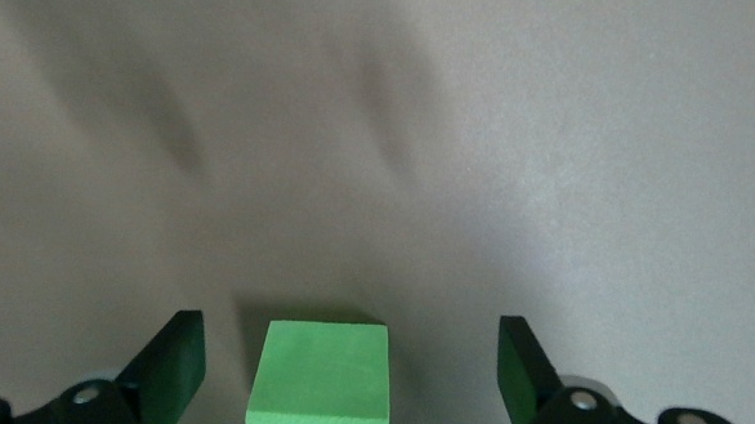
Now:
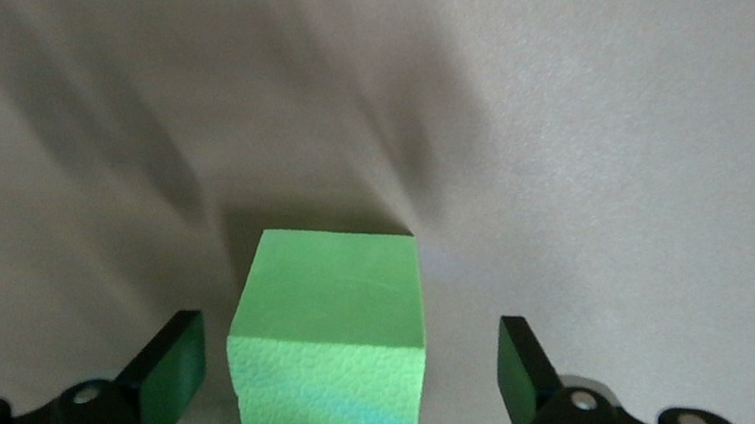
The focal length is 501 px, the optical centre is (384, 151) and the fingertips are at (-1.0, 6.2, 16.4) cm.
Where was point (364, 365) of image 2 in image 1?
out of view
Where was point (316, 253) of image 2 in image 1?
[310, 341]
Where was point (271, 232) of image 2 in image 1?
[276, 323]
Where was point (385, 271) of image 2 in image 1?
[363, 356]
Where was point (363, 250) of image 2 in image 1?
[347, 338]
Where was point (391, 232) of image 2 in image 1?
[368, 322]
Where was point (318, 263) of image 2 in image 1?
[312, 350]
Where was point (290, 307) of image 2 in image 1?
[291, 386]
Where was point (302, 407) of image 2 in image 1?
out of view
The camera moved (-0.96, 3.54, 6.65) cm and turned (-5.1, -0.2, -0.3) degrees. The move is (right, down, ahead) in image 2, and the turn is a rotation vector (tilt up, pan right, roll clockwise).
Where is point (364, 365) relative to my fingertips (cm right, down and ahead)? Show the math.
In image 1: out of view, so can't triangulate
Depth by eye: about 13.9 cm
Right of the camera = (x - centre x) * depth / focal length = (364 - 384) * 13.9 / 501 = -0.6 cm
Down from the camera = (y - centre y) * depth / focal length = (365 - 151) * 13.9 / 501 = 5.9 cm
Offset = (right, down, depth) - fingertips = (-0.6, 5.9, 13.9) - (-1.0, 6.2, 16.4) = (0.4, -0.3, -2.5) cm
Would closing now pinch that exact spot? yes
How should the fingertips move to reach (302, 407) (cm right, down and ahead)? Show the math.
In image 1: out of view, so can't triangulate
Depth by eye: about 14.7 cm
Right of the camera = (x - centre x) * depth / focal length = (302 - 384) * 14.7 / 501 = -2.4 cm
Down from the camera = (y - centre y) * depth / focal length = (407 - 151) * 14.7 / 501 = 7.5 cm
Offset = (right, down, depth) - fingertips = (-2.4, 7.5, 14.7) - (-1.0, 6.2, 16.4) = (-1.4, 1.3, -1.7) cm
Would closing now pinch that exact spot? maybe
